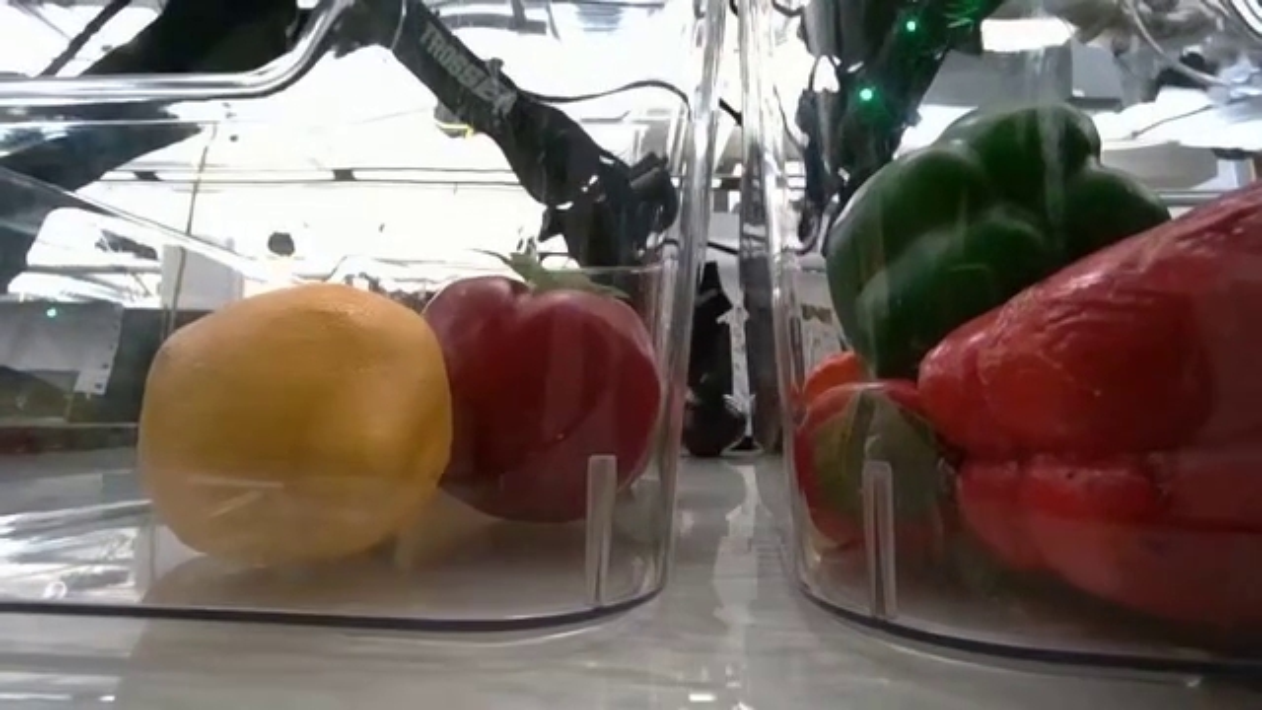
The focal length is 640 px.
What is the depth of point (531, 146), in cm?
52.1
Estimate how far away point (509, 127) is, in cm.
52.5
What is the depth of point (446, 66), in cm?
50.9
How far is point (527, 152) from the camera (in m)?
0.523
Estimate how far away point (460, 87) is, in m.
0.512
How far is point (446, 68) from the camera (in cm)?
50.8
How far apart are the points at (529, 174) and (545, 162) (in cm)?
3.0
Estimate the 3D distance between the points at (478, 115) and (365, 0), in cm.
11.0
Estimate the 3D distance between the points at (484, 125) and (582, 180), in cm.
9.3
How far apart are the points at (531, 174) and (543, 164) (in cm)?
2.6
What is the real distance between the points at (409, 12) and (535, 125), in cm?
12.5
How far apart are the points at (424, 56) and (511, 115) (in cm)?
7.7
